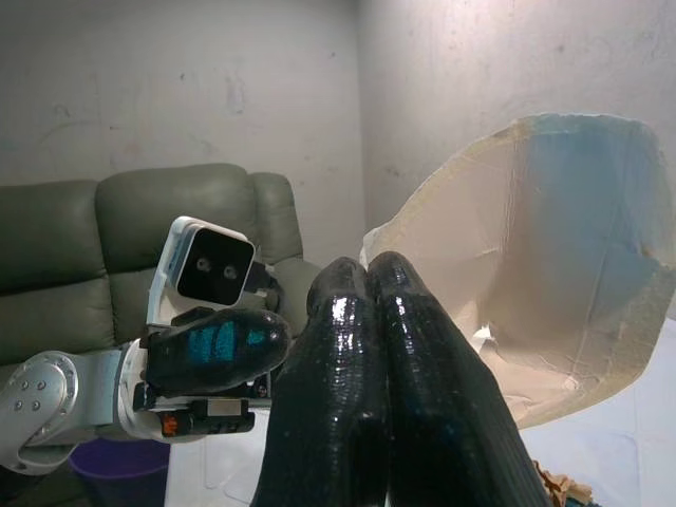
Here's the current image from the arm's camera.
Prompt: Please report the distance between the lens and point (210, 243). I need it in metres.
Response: 0.236 metres

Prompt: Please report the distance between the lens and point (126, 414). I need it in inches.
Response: 9.6 inches

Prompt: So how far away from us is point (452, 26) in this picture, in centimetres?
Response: 100.1 centimetres

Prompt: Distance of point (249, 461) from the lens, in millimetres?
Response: 415 millimetres

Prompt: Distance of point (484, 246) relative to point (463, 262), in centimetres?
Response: 1.0 centimetres

